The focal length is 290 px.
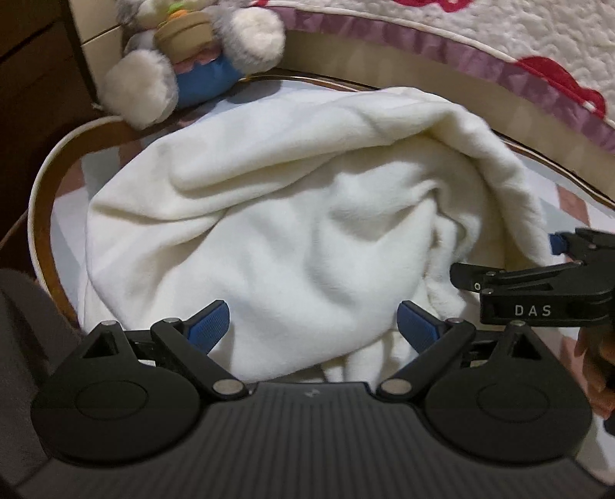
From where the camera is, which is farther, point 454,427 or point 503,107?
point 503,107

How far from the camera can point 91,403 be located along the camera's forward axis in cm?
4.3

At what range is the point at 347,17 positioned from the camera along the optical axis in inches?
14.05

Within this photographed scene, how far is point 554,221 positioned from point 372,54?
37.6 cm

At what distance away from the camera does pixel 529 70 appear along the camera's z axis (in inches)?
10.83

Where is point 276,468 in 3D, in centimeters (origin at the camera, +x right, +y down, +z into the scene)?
(-0.6, 4.1, 3.8)

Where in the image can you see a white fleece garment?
(291,214)

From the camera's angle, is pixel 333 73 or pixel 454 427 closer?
pixel 454 427

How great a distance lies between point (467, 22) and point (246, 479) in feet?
1.578

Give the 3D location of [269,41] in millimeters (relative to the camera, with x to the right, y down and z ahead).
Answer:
(-57, -272, 336)

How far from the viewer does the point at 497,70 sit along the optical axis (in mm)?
303

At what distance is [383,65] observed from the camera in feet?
1.338

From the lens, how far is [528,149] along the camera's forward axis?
0.362 metres

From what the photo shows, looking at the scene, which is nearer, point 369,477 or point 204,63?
point 369,477

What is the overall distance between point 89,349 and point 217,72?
0.401m

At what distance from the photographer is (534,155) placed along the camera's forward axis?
35.4 centimetres

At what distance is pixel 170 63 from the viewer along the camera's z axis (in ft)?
0.972

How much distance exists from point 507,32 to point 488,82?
0.310 feet
